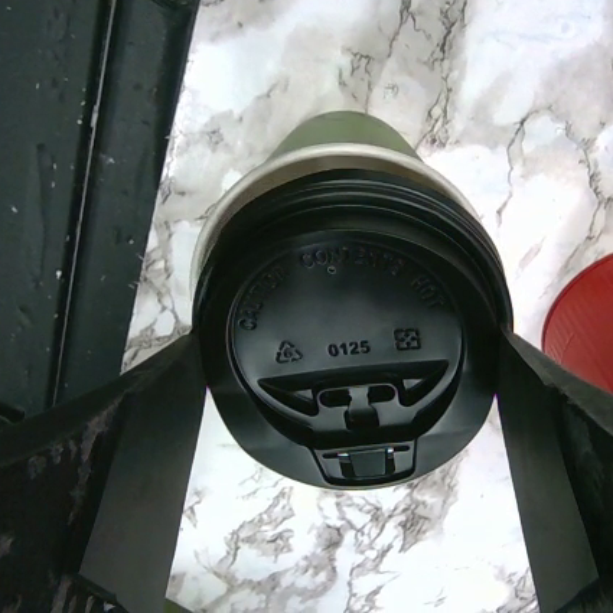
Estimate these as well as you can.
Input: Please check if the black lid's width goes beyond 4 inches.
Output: No
